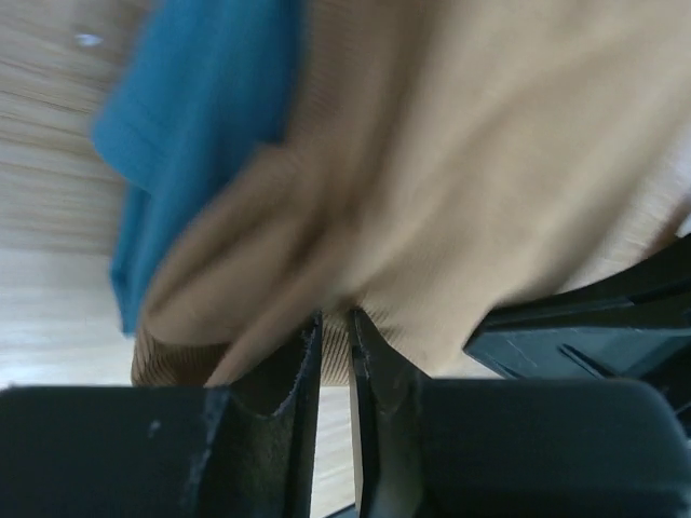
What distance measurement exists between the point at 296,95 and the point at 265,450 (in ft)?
0.33

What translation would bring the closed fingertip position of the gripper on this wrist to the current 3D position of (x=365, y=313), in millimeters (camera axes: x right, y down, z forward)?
(10, 0, -4)

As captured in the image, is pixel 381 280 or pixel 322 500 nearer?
pixel 381 280

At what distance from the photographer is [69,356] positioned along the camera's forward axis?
13.5 cm

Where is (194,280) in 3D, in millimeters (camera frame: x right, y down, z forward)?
(-43, 5, 121)

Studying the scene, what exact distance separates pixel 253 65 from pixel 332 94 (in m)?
0.02

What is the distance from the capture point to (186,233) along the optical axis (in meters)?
0.12

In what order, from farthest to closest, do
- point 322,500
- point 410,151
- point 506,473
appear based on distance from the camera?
point 322,500
point 410,151
point 506,473

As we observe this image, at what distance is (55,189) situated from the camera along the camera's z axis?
0.353ft

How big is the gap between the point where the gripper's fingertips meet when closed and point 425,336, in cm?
3.6

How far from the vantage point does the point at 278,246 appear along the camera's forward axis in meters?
0.12

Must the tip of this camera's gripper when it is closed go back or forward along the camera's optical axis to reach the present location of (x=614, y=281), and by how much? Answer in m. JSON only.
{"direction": "forward", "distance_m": 0.021}

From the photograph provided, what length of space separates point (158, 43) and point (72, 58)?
19mm

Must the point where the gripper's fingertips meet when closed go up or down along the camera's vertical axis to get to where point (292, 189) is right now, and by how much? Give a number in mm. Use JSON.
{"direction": "up", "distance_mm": 39}

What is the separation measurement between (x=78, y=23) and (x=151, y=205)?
44mm

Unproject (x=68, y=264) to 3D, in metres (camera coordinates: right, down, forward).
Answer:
(-0.079, 0.001, 0.120)

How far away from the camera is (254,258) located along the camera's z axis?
0.12m

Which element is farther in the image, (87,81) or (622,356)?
(622,356)

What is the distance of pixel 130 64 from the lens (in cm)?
10.2

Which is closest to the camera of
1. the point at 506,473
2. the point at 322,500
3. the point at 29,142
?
the point at 506,473

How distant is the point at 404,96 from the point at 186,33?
5.9cm

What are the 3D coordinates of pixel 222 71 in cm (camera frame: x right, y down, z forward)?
(-3.1, -4.8, 10.7)

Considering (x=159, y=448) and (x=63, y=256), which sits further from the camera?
(x=63, y=256)

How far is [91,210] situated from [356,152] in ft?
0.25

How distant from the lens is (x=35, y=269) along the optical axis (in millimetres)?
115

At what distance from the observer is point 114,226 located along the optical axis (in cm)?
12.2

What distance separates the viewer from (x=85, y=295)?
0.13 m
